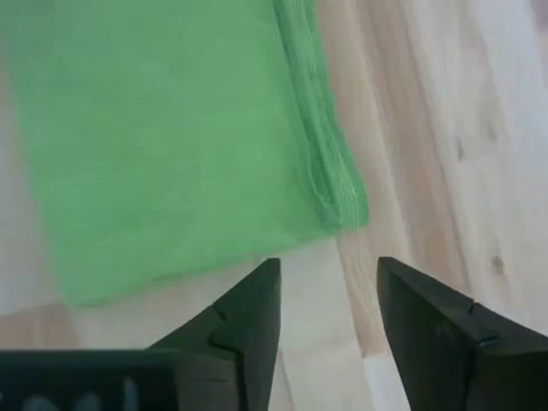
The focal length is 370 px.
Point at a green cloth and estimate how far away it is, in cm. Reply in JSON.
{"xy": [194, 176], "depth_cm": 19.5}
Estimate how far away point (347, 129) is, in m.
0.216
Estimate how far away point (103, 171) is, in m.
0.186
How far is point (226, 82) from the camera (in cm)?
20.3
